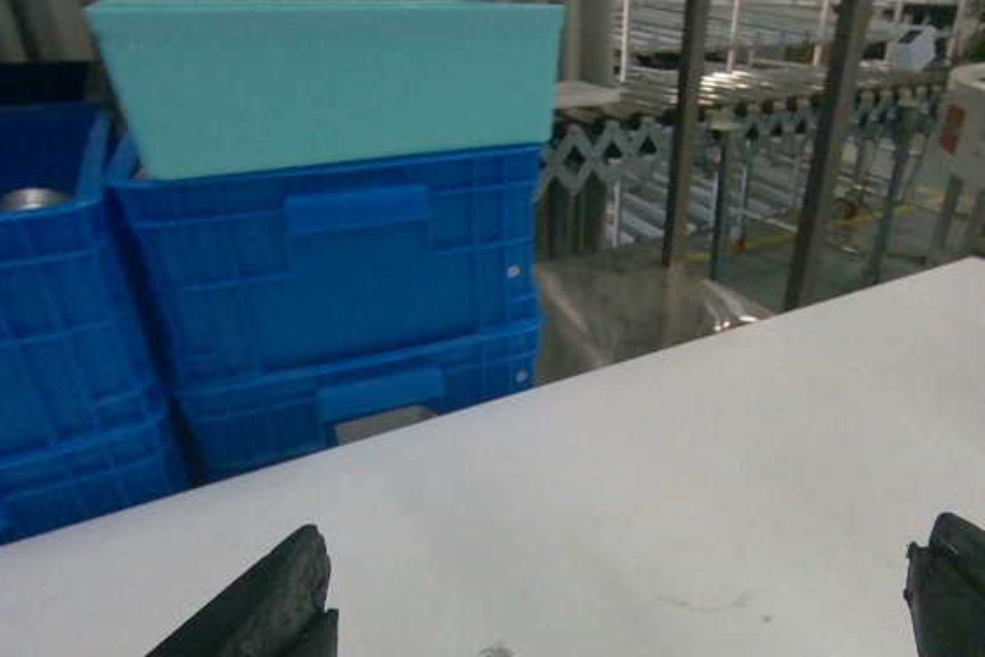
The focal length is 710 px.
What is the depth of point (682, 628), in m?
0.413
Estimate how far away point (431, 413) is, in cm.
65.1
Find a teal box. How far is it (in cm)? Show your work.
Pixel: (330, 78)
Edge pixels: (113, 88), (557, 88)
Apparent size = 557 - 113 = 444 px
Physical size: about 30.3 cm
Distance = focal length * physical size / apparent size = 710 * 30.3 / 444 = 48.5 cm
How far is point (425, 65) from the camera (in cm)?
50.6
